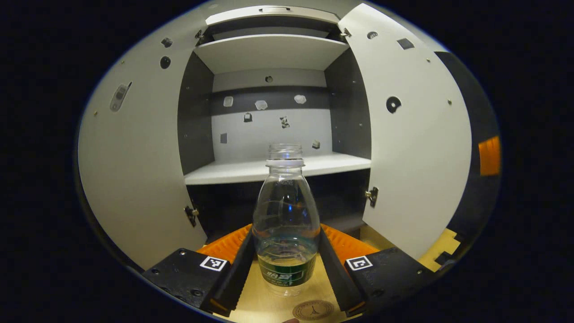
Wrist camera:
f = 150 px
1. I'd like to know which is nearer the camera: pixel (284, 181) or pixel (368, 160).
pixel (284, 181)
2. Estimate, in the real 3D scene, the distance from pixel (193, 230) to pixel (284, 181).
286 mm
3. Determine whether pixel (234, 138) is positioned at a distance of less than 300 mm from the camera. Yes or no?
no
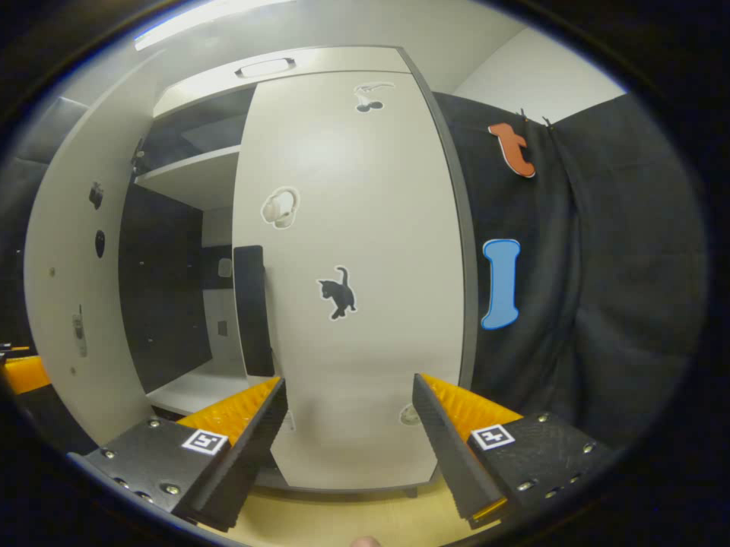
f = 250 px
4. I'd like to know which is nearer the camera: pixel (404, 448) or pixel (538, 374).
pixel (404, 448)
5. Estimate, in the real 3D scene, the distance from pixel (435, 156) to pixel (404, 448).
429 mm
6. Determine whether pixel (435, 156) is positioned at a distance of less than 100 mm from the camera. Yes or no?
no
